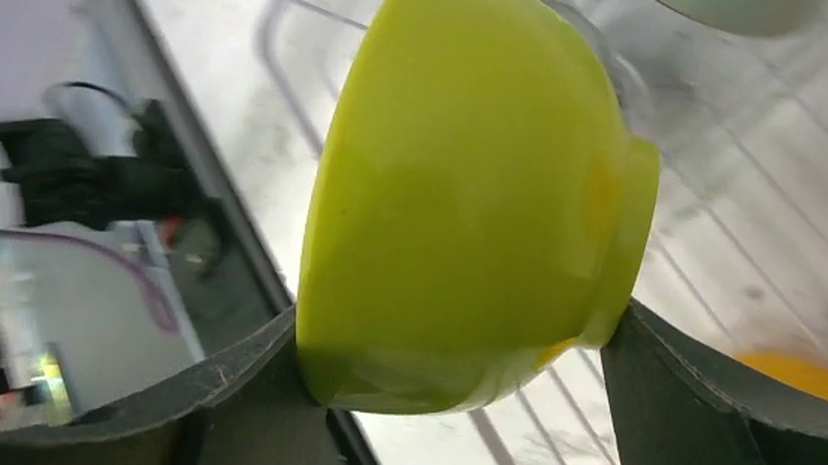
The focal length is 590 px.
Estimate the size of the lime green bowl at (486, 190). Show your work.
Actual size: about 8.7 cm
Edges: (427, 412), (537, 0)
Apparent size = sqrt((537 - 427)^2 + (412 - 0)^2) = 426 px
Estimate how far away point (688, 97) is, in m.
0.31
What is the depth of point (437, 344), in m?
0.10
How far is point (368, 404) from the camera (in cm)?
11.2
